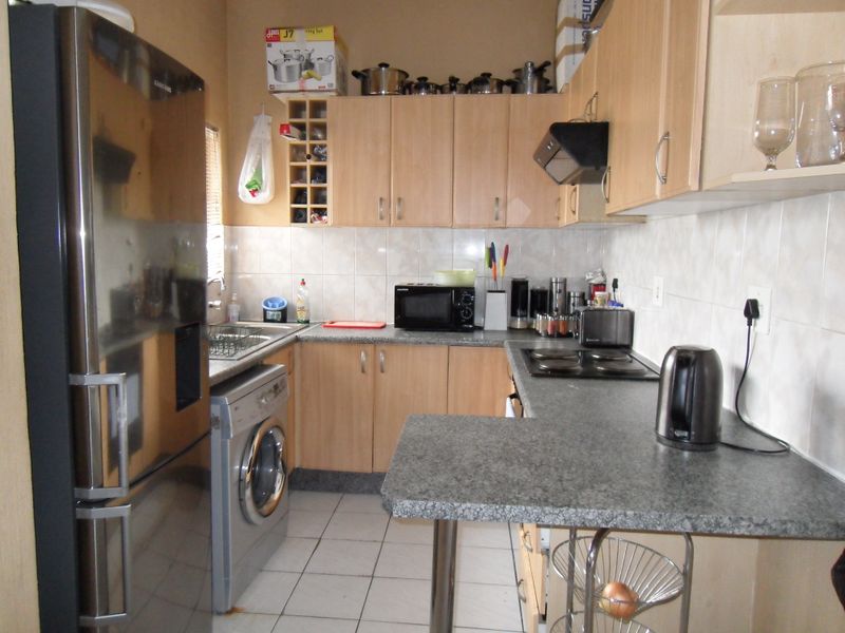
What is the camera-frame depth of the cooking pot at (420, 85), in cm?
340.6
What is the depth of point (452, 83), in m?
3.322
